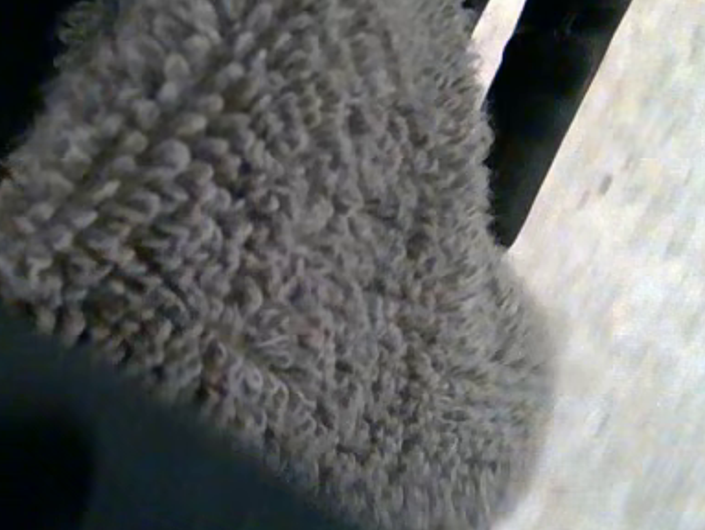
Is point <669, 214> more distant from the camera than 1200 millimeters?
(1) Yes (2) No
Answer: (2) No
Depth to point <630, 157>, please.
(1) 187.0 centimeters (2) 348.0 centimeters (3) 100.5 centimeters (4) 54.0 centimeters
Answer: (4) 54.0 centimeters
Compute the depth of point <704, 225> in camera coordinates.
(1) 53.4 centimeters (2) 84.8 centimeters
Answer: (1) 53.4 centimeters
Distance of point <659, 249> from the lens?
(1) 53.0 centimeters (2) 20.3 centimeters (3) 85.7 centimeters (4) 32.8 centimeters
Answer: (1) 53.0 centimeters
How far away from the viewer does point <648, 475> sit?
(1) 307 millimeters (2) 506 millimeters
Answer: (2) 506 millimeters
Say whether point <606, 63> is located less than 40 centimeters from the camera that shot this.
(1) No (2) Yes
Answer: (1) No
